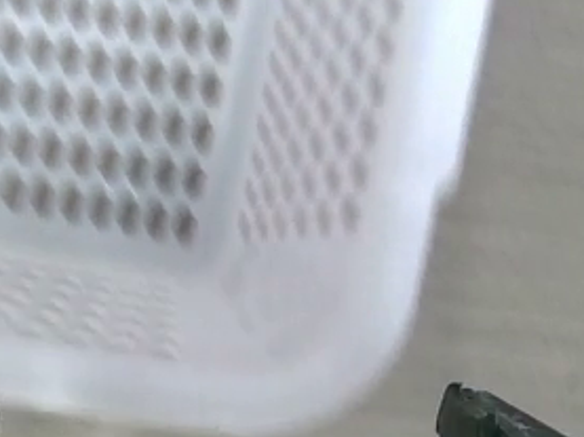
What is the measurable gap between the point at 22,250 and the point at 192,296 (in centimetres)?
5.9

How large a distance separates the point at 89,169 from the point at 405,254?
0.449ft

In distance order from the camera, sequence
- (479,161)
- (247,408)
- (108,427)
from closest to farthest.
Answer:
(247,408)
(108,427)
(479,161)

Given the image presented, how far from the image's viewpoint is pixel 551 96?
305mm

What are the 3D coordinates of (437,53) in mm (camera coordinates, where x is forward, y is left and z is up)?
(178, -30, 34)

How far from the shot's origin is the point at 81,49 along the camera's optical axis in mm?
277

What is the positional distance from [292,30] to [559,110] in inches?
4.13

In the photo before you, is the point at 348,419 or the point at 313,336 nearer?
the point at 313,336

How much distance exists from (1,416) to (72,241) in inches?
2.50

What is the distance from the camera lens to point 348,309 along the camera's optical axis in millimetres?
175

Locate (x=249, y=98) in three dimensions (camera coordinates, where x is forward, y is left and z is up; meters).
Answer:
(0.287, 0.015, 0.040)

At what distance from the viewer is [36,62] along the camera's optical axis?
0.900 feet

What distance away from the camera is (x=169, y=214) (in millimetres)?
276

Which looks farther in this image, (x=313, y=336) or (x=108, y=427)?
(x=108, y=427)

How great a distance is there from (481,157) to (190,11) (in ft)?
0.369

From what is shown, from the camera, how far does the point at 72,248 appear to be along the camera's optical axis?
0.864 ft

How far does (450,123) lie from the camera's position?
0.583 ft

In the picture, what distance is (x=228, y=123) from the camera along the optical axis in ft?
0.932

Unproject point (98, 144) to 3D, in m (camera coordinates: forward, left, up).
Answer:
(0.275, 0.065, 0.024)

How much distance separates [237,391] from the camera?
0.558 feet

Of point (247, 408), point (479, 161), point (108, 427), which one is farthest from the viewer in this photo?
point (479, 161)

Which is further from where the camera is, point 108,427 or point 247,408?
point 108,427

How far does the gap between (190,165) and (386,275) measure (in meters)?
0.123
